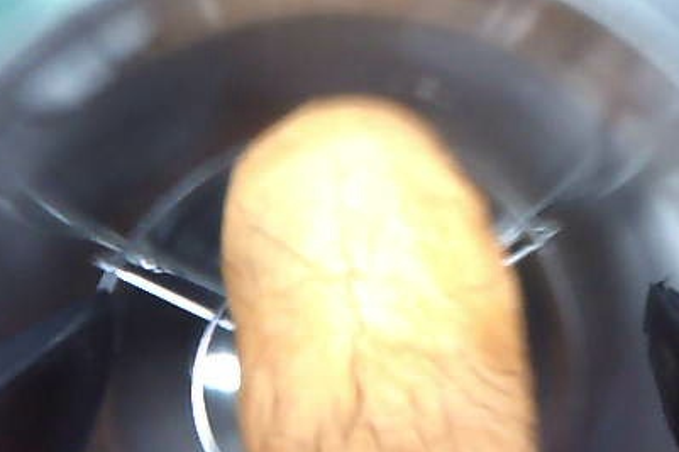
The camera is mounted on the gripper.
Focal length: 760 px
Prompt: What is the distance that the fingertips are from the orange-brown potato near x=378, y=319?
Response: Around 0.002 metres to the orange-brown potato near x=378, y=319.

